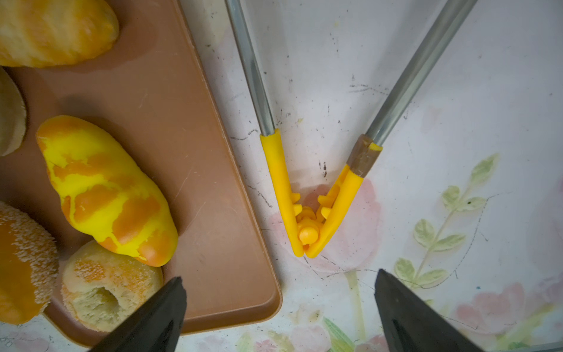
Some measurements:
Prompt: Which is nearer to the camera, would you say: the spot at pixel 262,210 or the spot at pixel 164,80? Answer in a sentence.
Response: The spot at pixel 164,80 is nearer the lens.

Prompt: dist the spot at pixel 223,230 to the spot at pixel 164,80? Tell me briefly.
Response: Best guess: 12.5 centimetres.

Prompt: depth from camera for the spot at pixel 329,270
Tell me briefly.
Response: About 21.2 centimetres.

Prompt: Say how far the spot at pixel 262,210 is from the spot at pixel 175,86. Answer in a sentence.
Response: They're about 11.6 centimetres apart.

Prompt: need distance the spot at pixel 334,44 to the spot at pixel 343,168
Answer in a sentence.
Response: It's about 8.7 centimetres.

Prompt: does the spot at pixel 334,44 sit further than 6 centimetres away from the lens
(Y/N)
Response: Y

Prompt: Is the spot at pixel 223,230 less than 7.7 centimetres out from the lens? (Y/N)
Response: N

Prompt: Is the spot at pixel 175,86 nearer than 9.3 centimetres to the camera or not? (Y/N)
Response: N

